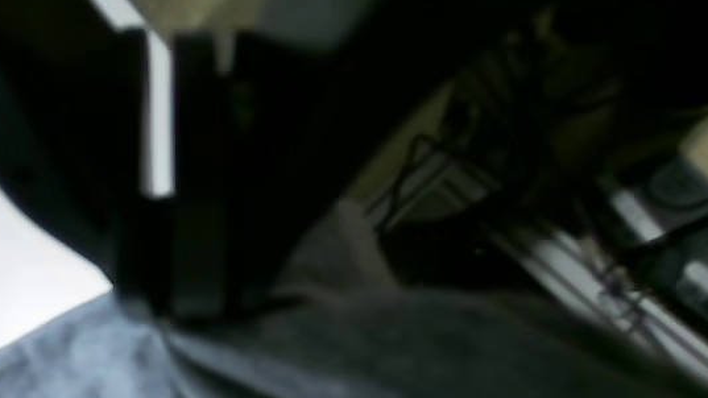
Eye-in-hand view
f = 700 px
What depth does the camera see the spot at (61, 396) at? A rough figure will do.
It's 218 mm away.

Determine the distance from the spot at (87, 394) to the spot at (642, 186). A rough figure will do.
It comes to 862 mm.

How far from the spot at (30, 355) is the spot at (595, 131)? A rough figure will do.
approx 900 mm

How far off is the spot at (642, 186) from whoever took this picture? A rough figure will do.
It's roughly 968 mm from the lens.

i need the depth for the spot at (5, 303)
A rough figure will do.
I'd estimate 270 mm.

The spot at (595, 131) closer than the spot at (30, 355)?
Nope

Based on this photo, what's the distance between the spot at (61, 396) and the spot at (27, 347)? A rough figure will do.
Close to 27 mm.

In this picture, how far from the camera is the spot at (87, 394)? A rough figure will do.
Close to 215 mm.

